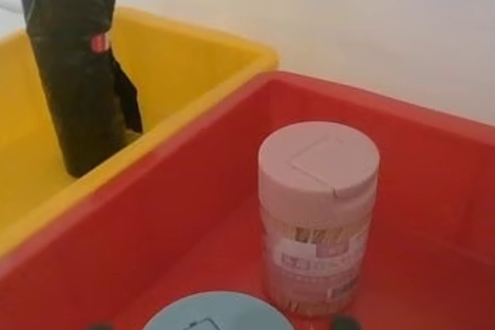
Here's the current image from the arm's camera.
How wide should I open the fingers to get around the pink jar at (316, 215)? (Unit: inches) 1.8 inches
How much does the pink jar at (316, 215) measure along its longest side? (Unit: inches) 3.5 inches
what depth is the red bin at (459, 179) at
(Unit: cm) 26.6 centimetres
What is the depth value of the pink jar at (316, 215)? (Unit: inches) 8.7 inches
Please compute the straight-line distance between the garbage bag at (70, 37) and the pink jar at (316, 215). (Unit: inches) 6.7 inches
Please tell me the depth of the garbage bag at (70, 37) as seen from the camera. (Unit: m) 0.300 metres
